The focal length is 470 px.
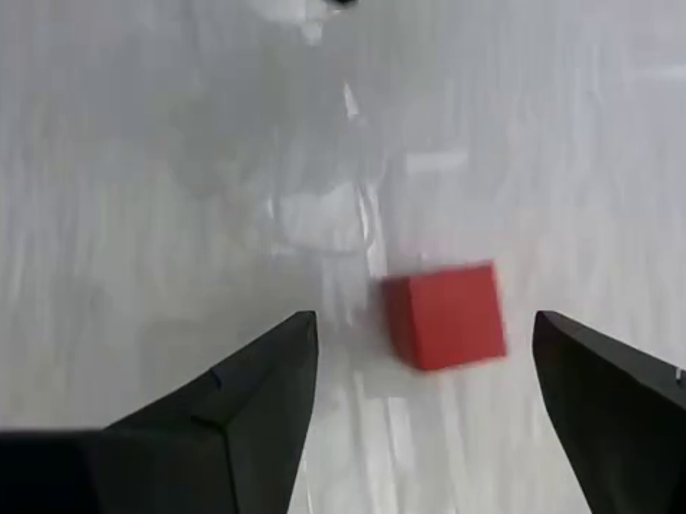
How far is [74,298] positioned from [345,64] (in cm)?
12.7

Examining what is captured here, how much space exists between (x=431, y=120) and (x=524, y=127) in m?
0.041

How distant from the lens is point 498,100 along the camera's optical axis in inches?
7.40

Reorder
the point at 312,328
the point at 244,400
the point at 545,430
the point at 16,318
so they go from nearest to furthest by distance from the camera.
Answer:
the point at 244,400
the point at 312,328
the point at 16,318
the point at 545,430

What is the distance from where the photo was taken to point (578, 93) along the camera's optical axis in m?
0.194

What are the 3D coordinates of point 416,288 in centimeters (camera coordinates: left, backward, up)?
(-2.3, -14.6, -1.0)

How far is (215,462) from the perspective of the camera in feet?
0.194

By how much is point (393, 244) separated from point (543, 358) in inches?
3.46

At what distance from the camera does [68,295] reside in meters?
0.160

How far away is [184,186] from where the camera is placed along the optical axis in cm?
16.8

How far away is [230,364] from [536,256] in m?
0.145

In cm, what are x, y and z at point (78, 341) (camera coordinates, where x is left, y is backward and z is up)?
(8.7, -15.9, -2.8)

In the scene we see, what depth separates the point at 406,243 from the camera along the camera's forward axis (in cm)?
17.8

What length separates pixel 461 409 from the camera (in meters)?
0.176

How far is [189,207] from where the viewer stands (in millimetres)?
168

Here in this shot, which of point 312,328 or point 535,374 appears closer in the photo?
point 312,328

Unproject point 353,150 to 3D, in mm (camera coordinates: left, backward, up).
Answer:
(-4, -178, 40)

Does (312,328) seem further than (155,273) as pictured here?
No

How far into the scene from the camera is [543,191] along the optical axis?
188 millimetres

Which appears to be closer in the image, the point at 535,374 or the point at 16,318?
the point at 16,318

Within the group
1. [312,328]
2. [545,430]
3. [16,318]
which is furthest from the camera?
[545,430]

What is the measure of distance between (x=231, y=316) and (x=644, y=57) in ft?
0.688

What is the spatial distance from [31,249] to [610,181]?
0.726 feet
